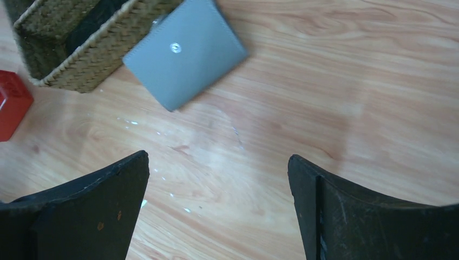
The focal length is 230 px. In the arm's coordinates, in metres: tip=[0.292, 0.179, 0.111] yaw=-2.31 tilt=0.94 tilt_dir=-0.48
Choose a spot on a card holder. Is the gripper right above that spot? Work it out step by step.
Card holder: pixel (190, 51)
Spot straight below the gripper: (253, 147)
Error right in the picture ≈ -0.052 m
Error up in the picture ≈ 0.094 m
Picture right, in the arm's axes = (cos(yaw), sin(yaw)) = (cos(-2.31), sin(-2.31)) = (-0.674, -0.739)
Picture up, in the arm's axes = (-sin(yaw), cos(yaw)) = (0.739, -0.674)
Move = error right · picture right + error up · picture up = -0.052 · (-0.674, -0.739) + 0.094 · (0.739, -0.674) = (0.105, -0.025) m
Goal = tip + move = (0.292, 0.179) + (0.105, -0.025) = (0.397, 0.154) m
Length of the move = √(0.105² + (-0.025)²) = 0.108 m
Lined up (within 0.02 m)? 0.108 ≥ 0.02, so no
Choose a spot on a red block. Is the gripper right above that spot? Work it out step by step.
Red block: pixel (16, 99)
Spot straight below the gripper: (253, 147)
Error right in the picture ≈ -0.350 m
Error up in the picture ≈ 0.066 m
Picture right, in the arm's axes = (cos(yaw), sin(yaw)) = (cos(-2.31), sin(-2.31)) = (-0.674, -0.739)
Picture up, in the arm's axes = (-sin(yaw), cos(yaw)) = (0.739, -0.674)
Move = error right · picture right + error up · picture up = -0.350 · (-0.674, -0.739) + 0.066 · (0.739, -0.674) = (0.285, 0.214) m
Goal = tip + move = (0.292, 0.179) + (0.285, 0.214) = (0.577, 0.393) m
Length of the move = √(0.285² + 0.214²) = 0.356 m
Lined up (within 0.02 m)? 0.356 ≥ 0.02, so no
